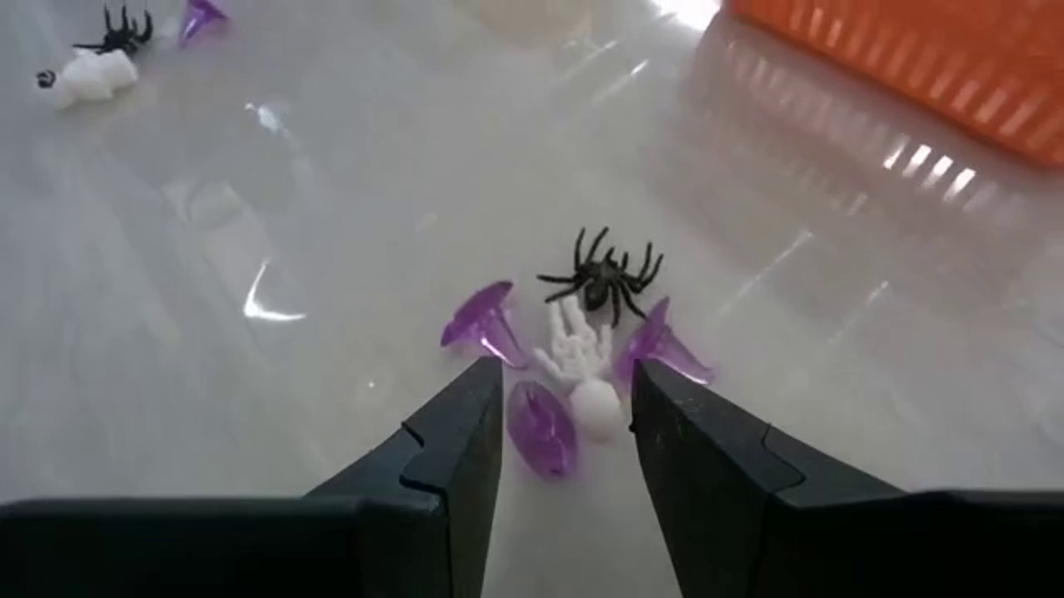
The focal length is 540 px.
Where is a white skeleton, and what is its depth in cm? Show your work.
Pixel: (582, 349)
Edges: (549, 304), (623, 424)
Apparent size = sqrt((623 - 549)**2 + (424 - 304)**2) = 141 px
Actual size ~ 3.6 cm
Distance = focal length * actual size / apparent size = 540 * 3.6 / 141 = 13.8 cm
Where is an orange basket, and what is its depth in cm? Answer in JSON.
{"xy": [961, 52], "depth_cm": 14.6}
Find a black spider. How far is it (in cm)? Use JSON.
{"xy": [600, 276], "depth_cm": 14.9}
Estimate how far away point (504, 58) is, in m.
0.195
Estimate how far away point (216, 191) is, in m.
0.175
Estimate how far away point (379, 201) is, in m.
0.168
